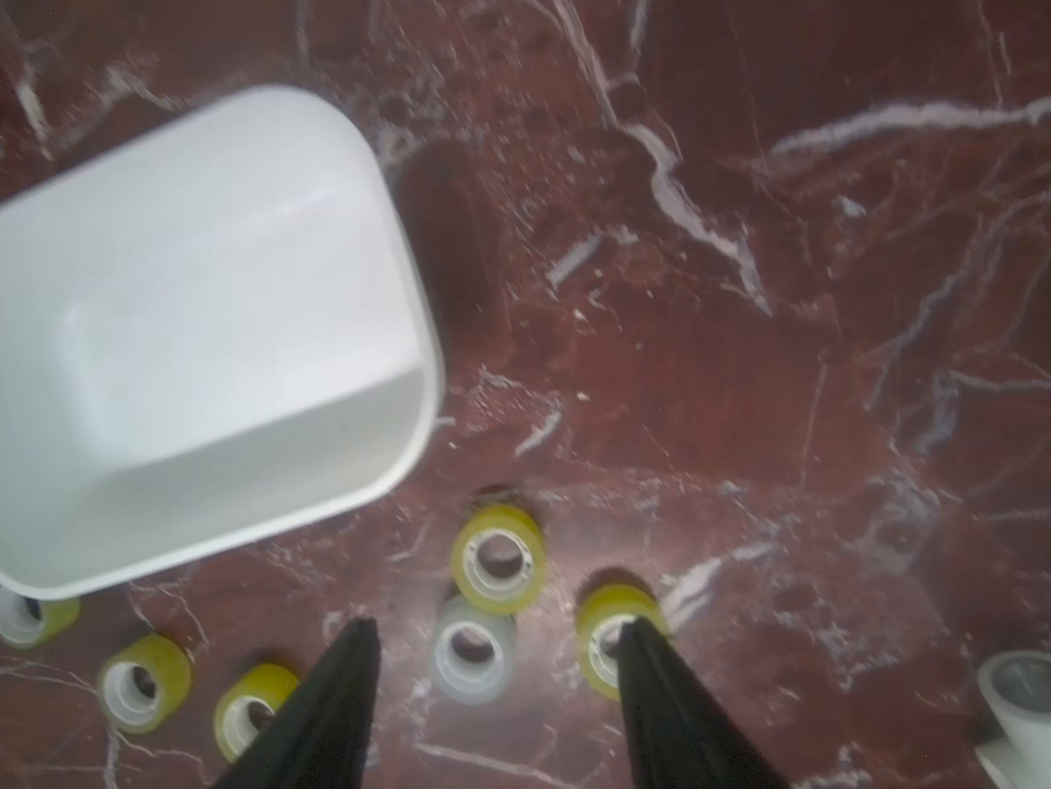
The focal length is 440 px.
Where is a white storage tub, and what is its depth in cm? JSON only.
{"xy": [171, 354], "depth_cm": 25.9}
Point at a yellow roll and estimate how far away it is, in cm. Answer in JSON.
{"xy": [267, 683], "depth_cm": 25.4}
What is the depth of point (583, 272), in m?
0.23
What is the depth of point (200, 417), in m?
0.26
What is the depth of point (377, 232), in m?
0.24
